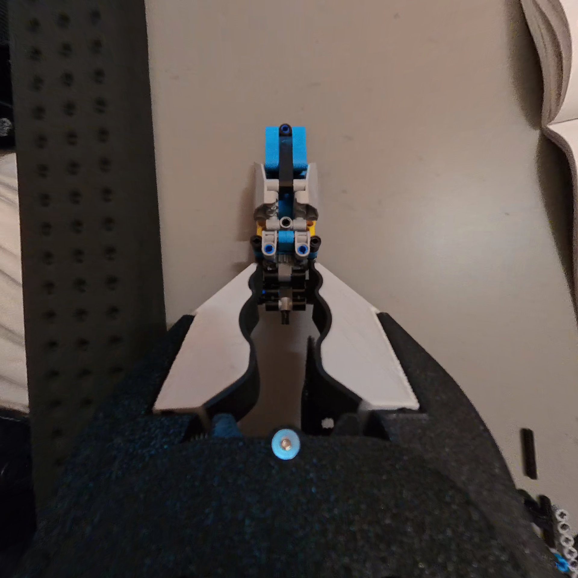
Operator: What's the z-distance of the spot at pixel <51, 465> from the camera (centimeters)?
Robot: 17.2
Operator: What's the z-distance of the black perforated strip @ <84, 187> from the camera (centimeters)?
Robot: 17.5
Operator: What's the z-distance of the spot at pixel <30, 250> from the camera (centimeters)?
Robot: 17.7
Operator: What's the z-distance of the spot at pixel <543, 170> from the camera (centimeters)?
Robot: 16.0
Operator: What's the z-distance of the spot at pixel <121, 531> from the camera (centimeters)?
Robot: 4.0
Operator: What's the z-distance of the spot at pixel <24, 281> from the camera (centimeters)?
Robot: 17.7
